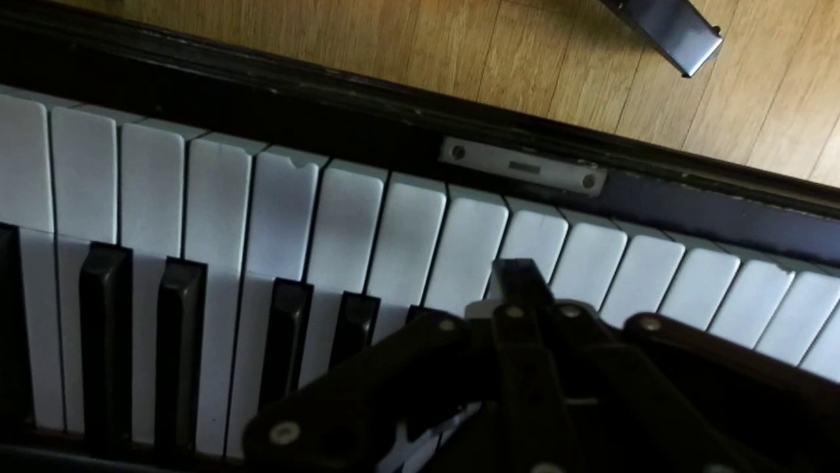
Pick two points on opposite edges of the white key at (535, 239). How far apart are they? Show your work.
Actual size: about 2.2 cm
Edges: (506, 233), (562, 246)
Apparent size = sqrt((562 - 506)^2 + (246 - 233)^2) = 57 px
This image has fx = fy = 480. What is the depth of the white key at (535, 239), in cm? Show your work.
Distance = focal length * actual size / apparent size = 480 * 2.2 / 57 = 18.5 cm
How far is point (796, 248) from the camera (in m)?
0.21
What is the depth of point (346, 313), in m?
0.19
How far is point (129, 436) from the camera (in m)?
0.21
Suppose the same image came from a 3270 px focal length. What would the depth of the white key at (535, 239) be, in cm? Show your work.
Distance = focal length * actual size / apparent size = 3270 * 2.2 / 57 = 126.2 cm
